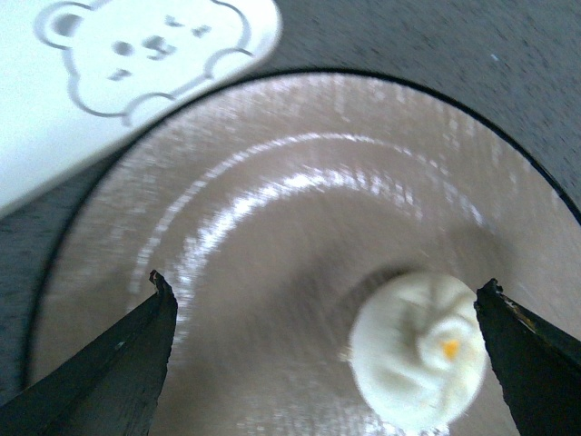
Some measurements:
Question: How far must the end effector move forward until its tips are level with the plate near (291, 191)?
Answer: 2.9 in.

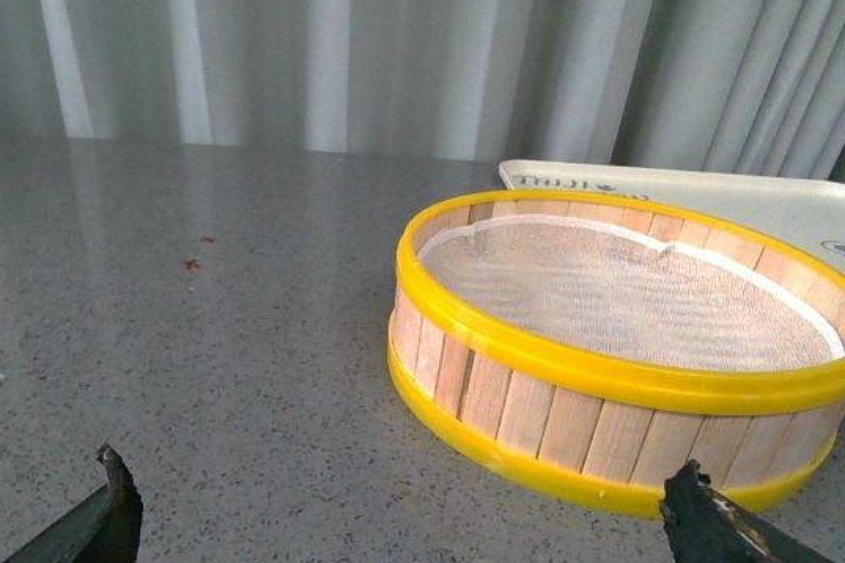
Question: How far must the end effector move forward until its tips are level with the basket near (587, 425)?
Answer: 4.5 in.

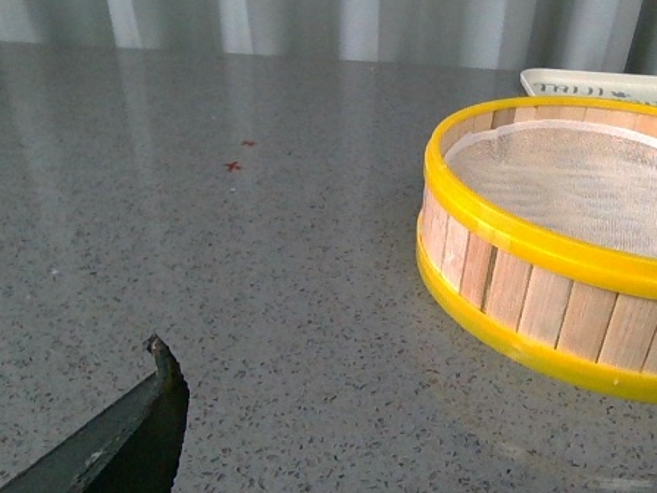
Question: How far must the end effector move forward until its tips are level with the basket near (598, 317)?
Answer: 4.5 in.

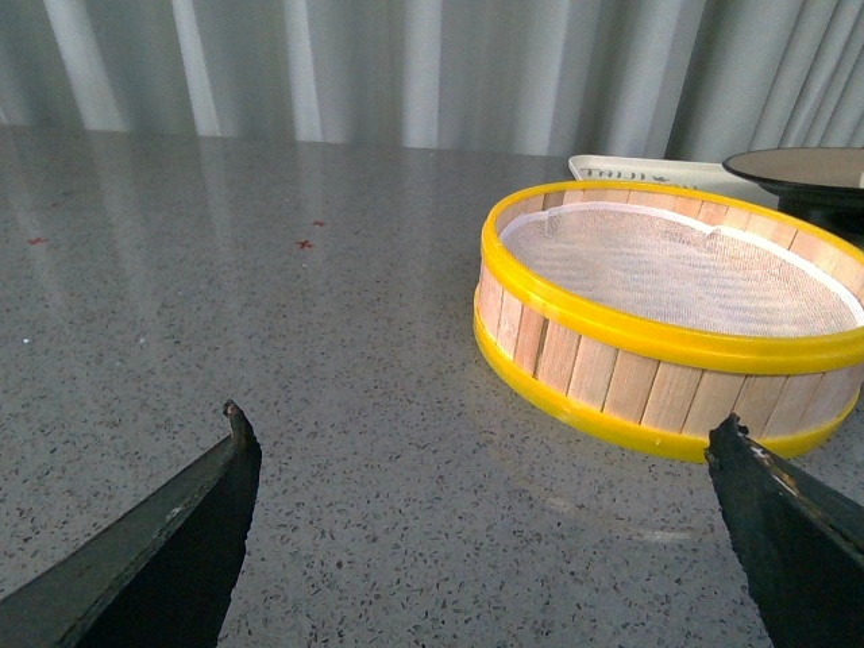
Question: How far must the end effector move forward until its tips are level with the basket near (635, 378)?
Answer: 4.6 in.

